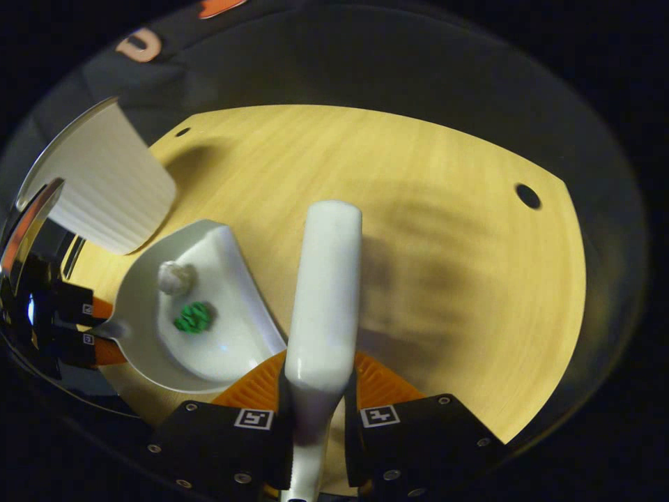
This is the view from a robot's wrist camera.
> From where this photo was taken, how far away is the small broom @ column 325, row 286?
0.108 meters
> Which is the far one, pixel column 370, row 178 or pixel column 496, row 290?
Pixel column 370, row 178
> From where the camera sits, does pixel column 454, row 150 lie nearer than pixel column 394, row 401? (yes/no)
No
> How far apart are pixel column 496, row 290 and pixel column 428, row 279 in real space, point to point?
0.083 meters
